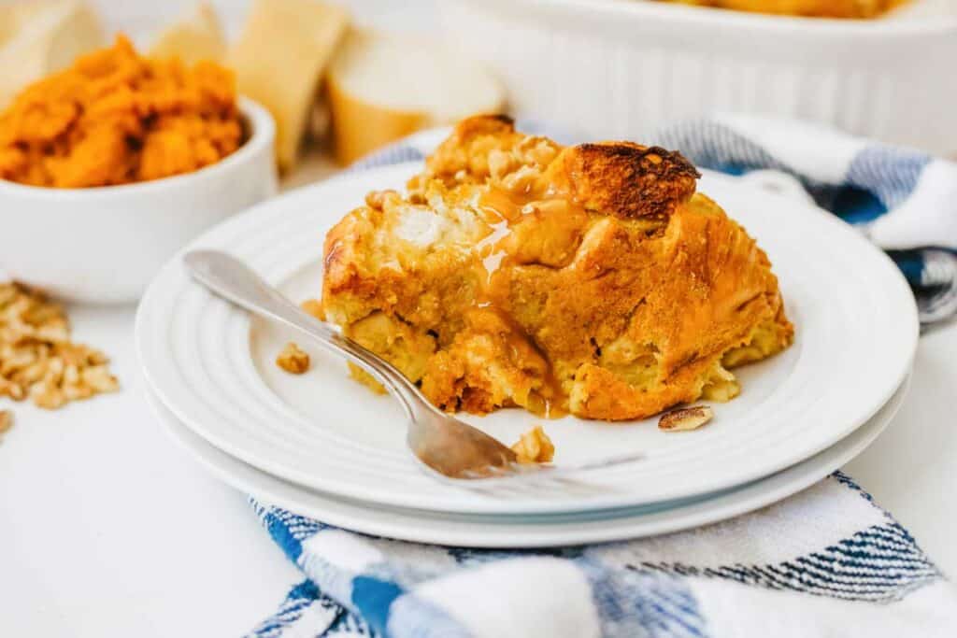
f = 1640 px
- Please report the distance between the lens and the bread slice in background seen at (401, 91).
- The bread slice in background seen at (401, 91) sits about 0.727 metres away.
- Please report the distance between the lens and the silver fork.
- The silver fork sits about 0.454 metres away.
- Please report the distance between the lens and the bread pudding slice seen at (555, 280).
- The bread pudding slice seen at (555, 280) sits about 0.473 metres away.
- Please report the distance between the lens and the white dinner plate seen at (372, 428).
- The white dinner plate seen at (372, 428) sits about 0.473 metres away.
